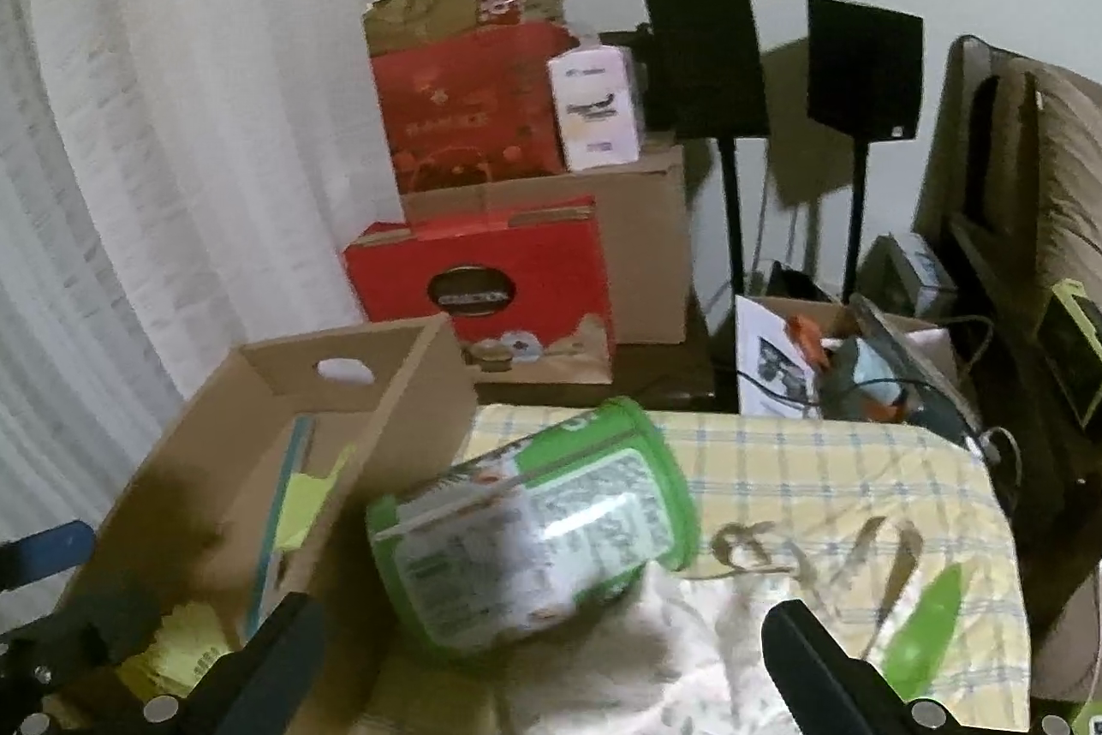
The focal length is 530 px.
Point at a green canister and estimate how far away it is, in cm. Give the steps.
Pixel: (533, 528)
Edges: (388, 596), (682, 470)
Apparent span = sqrt((682 - 388)**2 + (596 - 470)**2) = 320 px
Physical span ~ 14.5 cm
Distance from the camera = focal length * physical span / apparent span = 530 * 14.5 / 320 = 24.0 cm
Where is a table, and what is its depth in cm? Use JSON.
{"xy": [815, 459], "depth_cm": 33.6}
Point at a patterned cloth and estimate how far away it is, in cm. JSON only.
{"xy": [669, 726], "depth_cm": 20.7}
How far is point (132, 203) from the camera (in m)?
0.29
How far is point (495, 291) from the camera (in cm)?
62.7
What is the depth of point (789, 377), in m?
0.62
